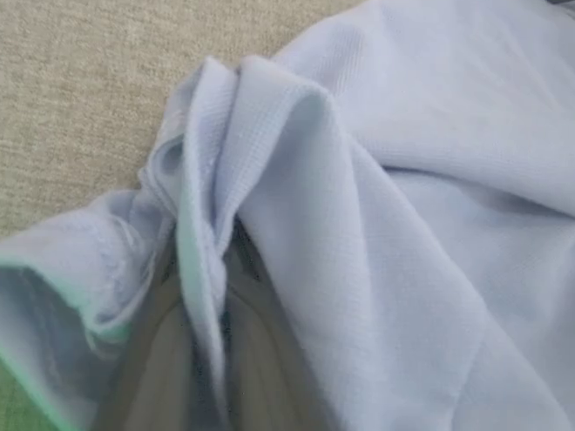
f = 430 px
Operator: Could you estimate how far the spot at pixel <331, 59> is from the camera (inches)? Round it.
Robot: 5 in.
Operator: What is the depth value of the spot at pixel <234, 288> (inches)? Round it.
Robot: 3 in.
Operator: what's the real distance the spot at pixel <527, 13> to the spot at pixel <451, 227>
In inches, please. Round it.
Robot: 5 in.
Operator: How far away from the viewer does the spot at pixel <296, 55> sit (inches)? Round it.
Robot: 5 in.
